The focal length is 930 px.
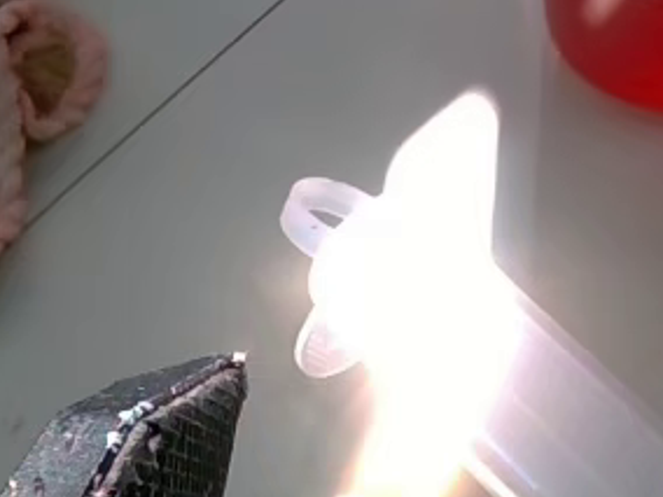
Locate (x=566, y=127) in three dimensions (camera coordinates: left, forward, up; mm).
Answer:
(-66, 257, 34)

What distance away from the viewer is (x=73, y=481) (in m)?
0.070

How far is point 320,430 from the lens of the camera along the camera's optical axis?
0.220m

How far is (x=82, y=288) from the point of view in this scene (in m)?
0.265

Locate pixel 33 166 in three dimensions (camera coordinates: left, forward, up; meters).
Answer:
(0.088, 0.296, 0.024)

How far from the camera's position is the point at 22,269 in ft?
0.898

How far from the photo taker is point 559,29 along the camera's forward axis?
259 millimetres

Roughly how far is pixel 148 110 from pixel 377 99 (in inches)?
2.83

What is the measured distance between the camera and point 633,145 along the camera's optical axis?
0.247 m

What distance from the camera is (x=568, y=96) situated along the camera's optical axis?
26.3 centimetres

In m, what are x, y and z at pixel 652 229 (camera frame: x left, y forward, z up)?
(-0.082, 0.230, 0.005)

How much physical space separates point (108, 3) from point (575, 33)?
0.165 meters

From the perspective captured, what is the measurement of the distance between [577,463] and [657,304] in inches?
2.36

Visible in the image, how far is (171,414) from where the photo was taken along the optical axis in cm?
8.0

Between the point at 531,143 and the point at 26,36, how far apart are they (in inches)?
6.10

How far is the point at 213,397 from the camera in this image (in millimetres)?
90
